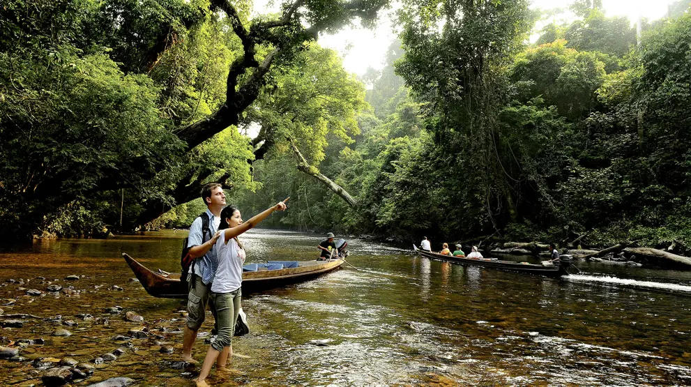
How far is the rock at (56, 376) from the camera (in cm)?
318.0
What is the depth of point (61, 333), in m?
4.467
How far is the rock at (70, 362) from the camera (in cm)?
359.8
